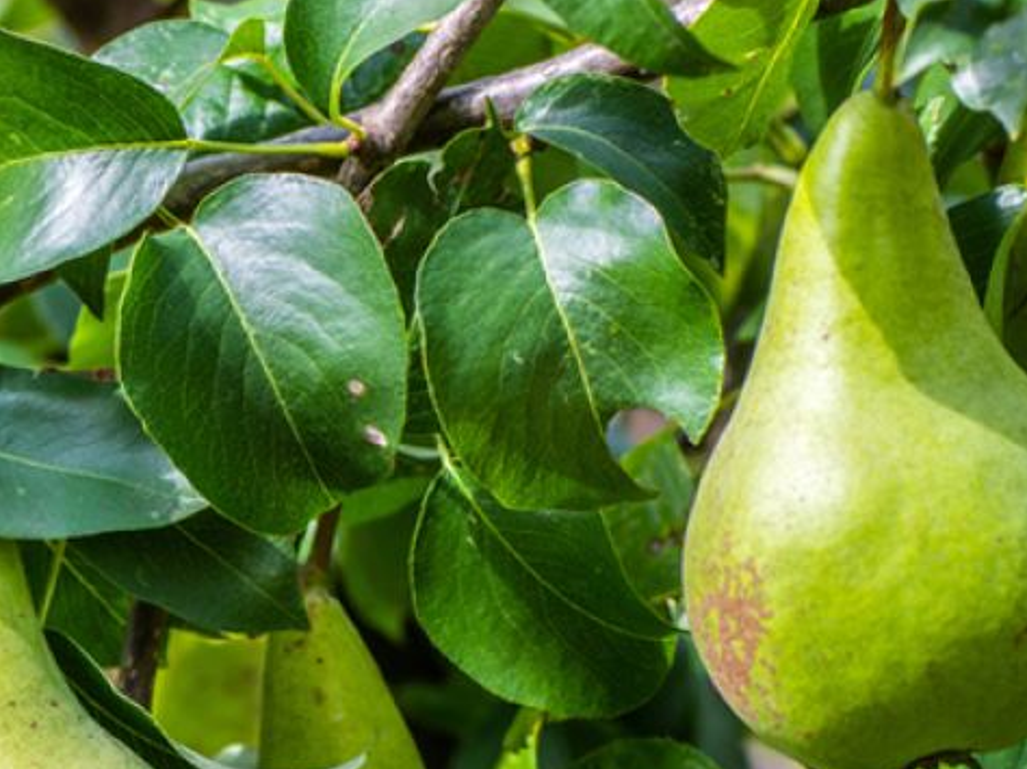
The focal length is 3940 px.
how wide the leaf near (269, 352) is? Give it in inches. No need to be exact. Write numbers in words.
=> Two inches.
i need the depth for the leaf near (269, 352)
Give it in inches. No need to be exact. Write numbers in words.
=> Twenty-five inches.
